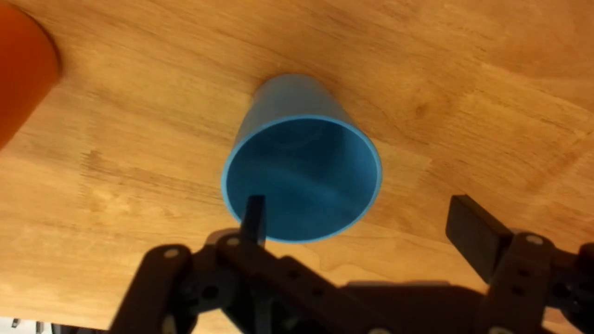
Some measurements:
From the camera's viewpoint, the closer of point (208, 185) and the blue cup at (299, 171) is the blue cup at (299, 171).
Between point (440, 186) and point (245, 80), the one that comes first in depth is point (245, 80).
The depth of point (403, 115) is 10 inches.
